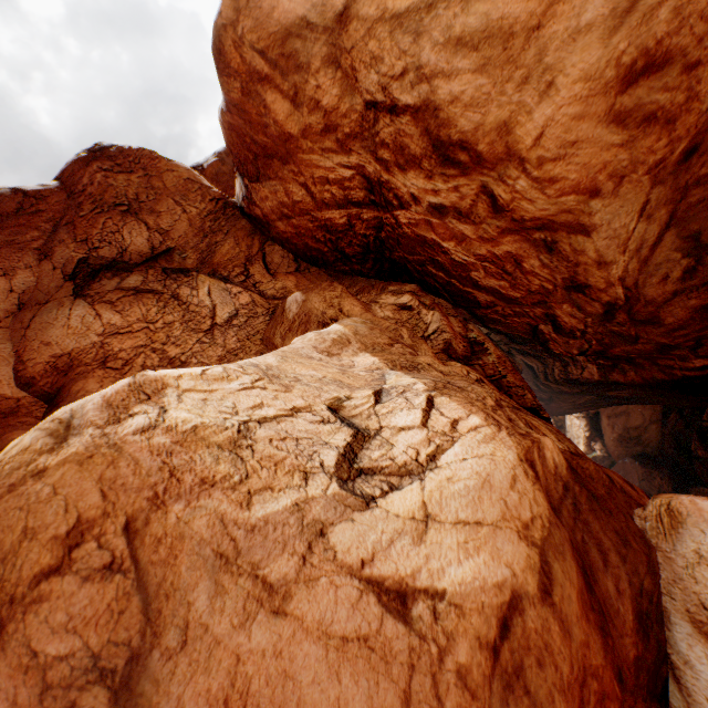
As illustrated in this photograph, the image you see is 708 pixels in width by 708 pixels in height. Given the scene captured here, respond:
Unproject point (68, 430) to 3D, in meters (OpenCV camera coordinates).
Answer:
(-4.03, 1.08, 4.99)

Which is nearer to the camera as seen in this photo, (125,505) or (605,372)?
(125,505)

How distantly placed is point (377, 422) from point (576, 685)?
425 centimetres

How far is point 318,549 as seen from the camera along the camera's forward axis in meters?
4.58

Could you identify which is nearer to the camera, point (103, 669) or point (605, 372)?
point (103, 669)

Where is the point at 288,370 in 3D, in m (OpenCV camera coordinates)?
(-1.56, 0.38, 8.41)

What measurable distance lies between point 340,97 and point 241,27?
3.39 metres

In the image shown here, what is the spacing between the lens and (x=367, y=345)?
11336 millimetres

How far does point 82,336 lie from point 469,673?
1566cm

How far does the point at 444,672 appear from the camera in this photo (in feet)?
13.3

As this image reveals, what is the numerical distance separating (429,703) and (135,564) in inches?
146

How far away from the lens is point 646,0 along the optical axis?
798 cm

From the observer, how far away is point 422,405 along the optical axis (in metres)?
6.74

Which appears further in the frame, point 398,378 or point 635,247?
point 635,247

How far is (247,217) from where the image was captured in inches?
788

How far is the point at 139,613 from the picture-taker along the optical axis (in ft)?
13.5

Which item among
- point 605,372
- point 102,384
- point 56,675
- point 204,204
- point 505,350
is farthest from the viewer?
point 204,204

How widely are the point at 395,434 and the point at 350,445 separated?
82 centimetres

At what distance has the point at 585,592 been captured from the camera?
507cm

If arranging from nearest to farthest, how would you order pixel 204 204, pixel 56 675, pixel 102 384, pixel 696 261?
pixel 56 675, pixel 696 261, pixel 102 384, pixel 204 204

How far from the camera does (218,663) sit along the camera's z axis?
3871mm

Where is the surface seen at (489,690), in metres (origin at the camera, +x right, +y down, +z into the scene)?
(1.56, 3.89, 4.09)

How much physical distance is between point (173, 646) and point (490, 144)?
12597 mm
